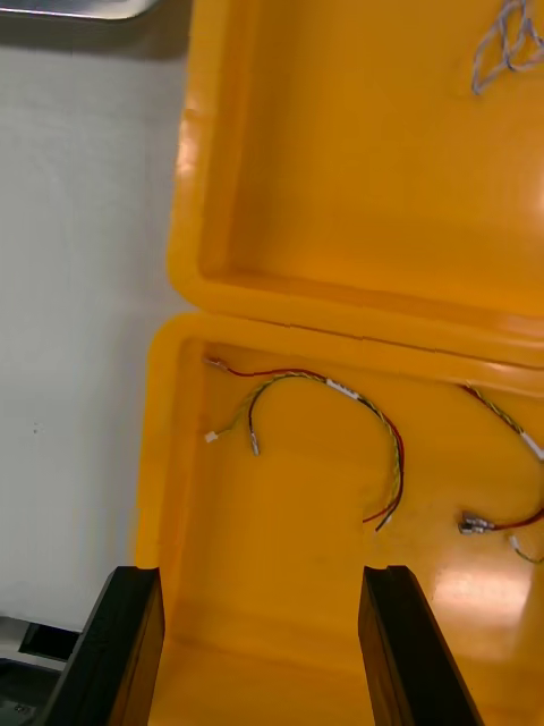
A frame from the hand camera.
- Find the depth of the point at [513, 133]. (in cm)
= 25.6
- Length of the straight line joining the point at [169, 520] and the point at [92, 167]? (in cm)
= 23.7
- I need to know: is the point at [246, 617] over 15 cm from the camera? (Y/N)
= Y.
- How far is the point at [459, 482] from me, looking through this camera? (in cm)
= 31.2
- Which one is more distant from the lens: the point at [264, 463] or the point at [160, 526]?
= point at [264, 463]
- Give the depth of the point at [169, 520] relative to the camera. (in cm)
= 30.1
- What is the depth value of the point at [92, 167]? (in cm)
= 28.6
